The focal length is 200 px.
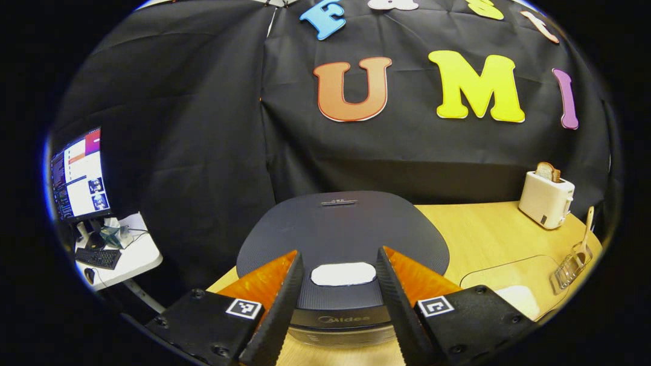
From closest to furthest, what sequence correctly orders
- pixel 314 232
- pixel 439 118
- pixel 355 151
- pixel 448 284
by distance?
pixel 448 284 → pixel 314 232 → pixel 439 118 → pixel 355 151

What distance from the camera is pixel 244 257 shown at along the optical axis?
160 mm

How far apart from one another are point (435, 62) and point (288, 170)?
0.752 meters

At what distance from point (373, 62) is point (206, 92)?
0.668 m

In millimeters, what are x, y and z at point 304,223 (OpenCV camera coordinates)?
(-24, 53, 213)

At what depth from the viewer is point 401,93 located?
534mm

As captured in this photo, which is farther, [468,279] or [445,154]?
[445,154]

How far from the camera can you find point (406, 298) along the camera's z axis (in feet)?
0.244

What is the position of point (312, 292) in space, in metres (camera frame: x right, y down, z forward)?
(-0.011, 0.091, 0.118)

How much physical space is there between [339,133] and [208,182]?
0.564m

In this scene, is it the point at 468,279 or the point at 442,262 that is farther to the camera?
the point at 468,279

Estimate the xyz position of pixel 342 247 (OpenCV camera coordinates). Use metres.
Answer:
(0.015, 0.068, 0.167)

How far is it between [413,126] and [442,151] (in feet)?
0.440

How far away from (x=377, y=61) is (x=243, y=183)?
0.772 m

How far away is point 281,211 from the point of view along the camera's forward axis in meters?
0.247

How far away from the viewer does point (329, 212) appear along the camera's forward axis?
0.231 meters

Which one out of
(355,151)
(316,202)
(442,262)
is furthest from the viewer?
(355,151)

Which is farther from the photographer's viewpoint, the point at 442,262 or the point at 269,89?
the point at 269,89

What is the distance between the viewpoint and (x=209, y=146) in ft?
2.155

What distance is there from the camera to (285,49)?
2.214 feet

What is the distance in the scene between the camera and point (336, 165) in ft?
2.289

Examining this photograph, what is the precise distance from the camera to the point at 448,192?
0.564m

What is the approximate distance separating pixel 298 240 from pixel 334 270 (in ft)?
0.192
